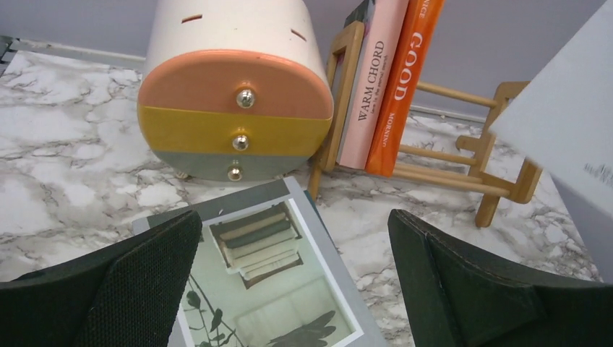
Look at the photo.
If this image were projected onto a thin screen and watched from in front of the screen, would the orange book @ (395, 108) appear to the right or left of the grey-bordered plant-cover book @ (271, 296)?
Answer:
Right.
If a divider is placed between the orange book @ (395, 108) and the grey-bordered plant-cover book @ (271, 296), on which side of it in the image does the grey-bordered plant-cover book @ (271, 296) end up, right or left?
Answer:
Left.
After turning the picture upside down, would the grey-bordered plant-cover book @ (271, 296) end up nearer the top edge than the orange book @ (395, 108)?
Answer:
Yes.
